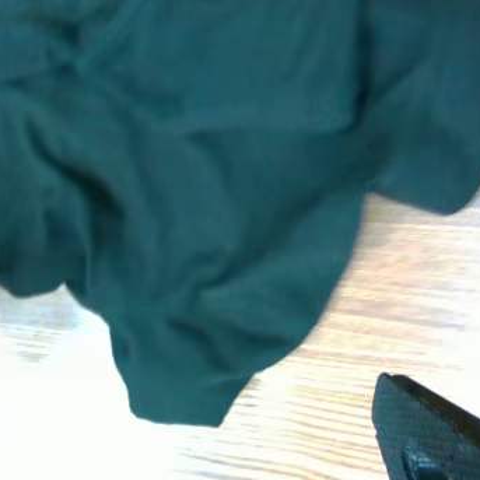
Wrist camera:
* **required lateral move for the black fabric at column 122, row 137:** left
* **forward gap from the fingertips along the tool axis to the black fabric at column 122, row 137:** 0.26m
